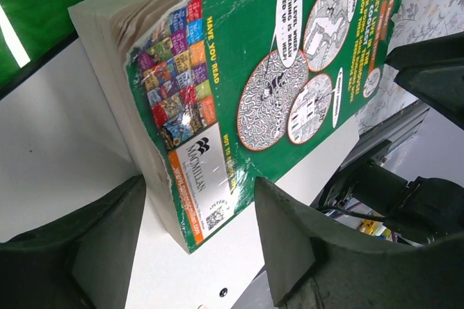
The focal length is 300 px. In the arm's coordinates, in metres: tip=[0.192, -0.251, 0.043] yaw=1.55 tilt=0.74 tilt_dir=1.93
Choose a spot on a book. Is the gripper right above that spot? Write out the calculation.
Book: at (236, 58)
Going straight down, the gripper lands at: (198, 182)
Gap right in the picture ≈ 0.019 m
Gap up in the picture ≈ 0.059 m
Picture right, in the arm's axes = (cos(yaw), sin(yaw)) = (cos(1.55), sin(1.55)) = (0.021, 1.000)
Picture up, in the arm's axes = (-sin(yaw), cos(yaw)) = (-1.000, 0.021)
Move = gap right · picture right + gap up · picture up = 0.019 · (0.021, 1.000) + 0.059 · (-1.000, 0.021) = (-0.059, 0.020) m
New position = tip + move = (0.192, -0.251) + (-0.059, 0.020) = (0.133, -0.231) m
Length of the move = √((-0.059)² + 0.020²) = 0.062 m
Lined up (within 0.02 m)? 0.062 ≥ 0.02, so no
